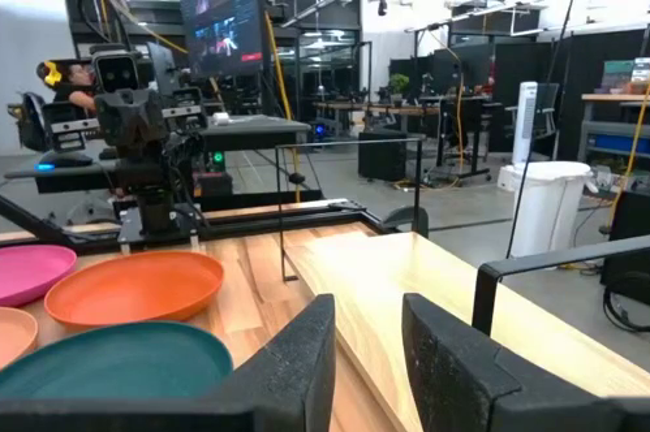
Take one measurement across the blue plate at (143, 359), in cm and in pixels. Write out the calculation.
Real size ≈ 18.2 cm
Edge pixels: (8, 366), (229, 357)
Size in the image = √((229 - 8)² + (366 - 357)²) = 221 px
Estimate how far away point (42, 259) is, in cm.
59.1
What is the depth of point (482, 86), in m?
3.949
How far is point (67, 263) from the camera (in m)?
0.577
